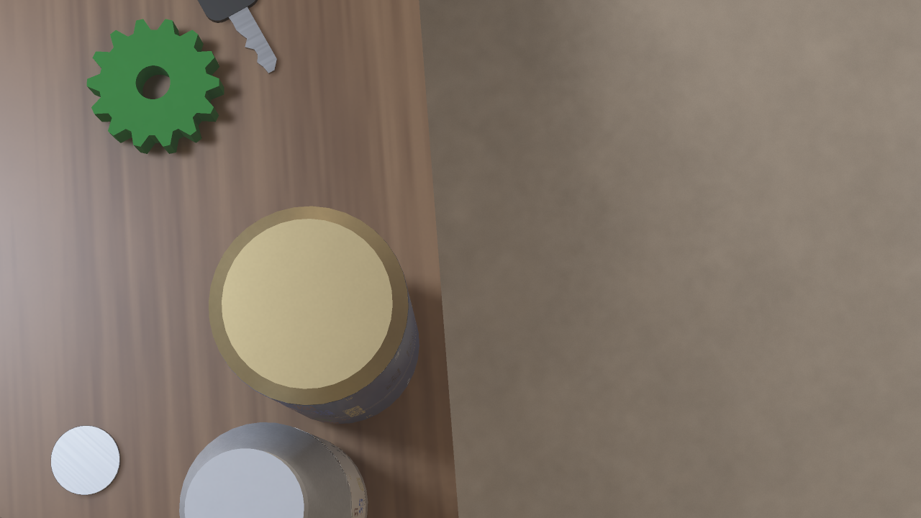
The real-world width of the coin is close to 2.3 cm.
Measured from the camera, the can is 47.0 cm away.
The distance between the lens and the coin is 59.6 cm.
